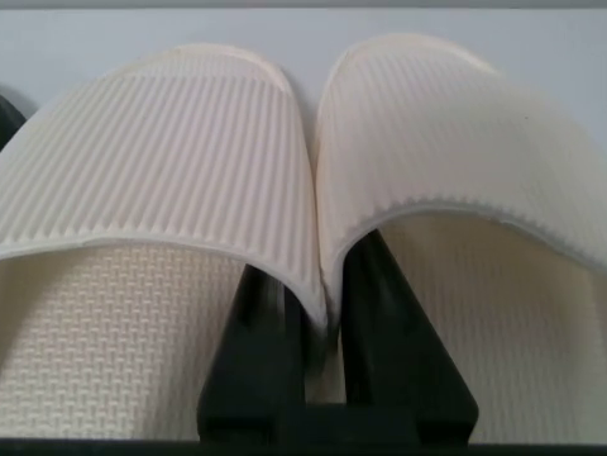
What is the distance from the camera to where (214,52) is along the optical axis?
0.187 m

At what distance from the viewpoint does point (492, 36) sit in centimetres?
19.8

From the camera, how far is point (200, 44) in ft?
0.609

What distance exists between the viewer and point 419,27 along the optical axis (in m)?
0.193

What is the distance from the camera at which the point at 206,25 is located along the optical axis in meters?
0.179

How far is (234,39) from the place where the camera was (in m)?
0.186

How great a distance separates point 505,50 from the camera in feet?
0.671
